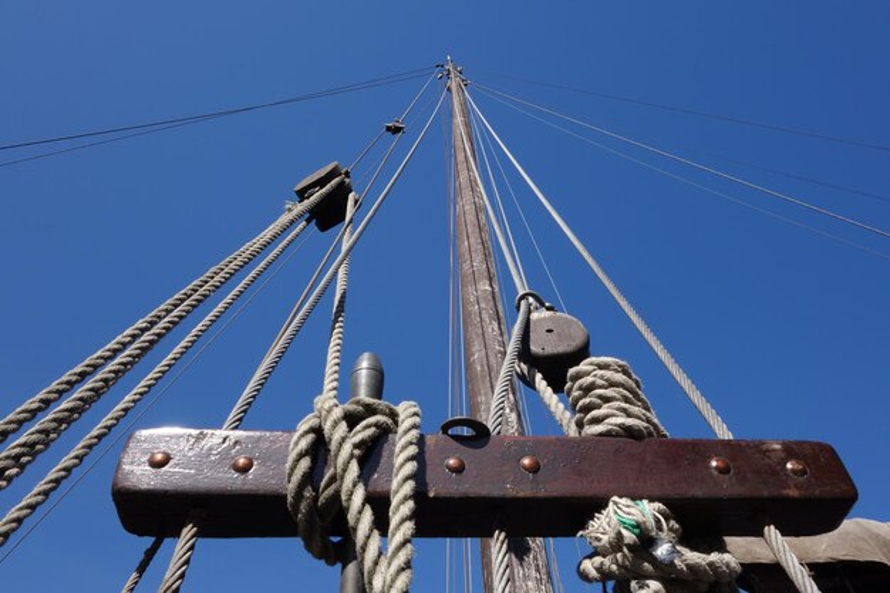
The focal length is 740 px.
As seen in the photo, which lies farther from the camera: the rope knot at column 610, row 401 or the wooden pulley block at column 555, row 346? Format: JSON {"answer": "wooden pulley block"}
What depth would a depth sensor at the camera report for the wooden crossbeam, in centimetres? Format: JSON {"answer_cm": 83}
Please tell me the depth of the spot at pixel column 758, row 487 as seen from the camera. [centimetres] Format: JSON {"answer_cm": 85}
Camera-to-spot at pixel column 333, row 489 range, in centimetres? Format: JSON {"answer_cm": 78}
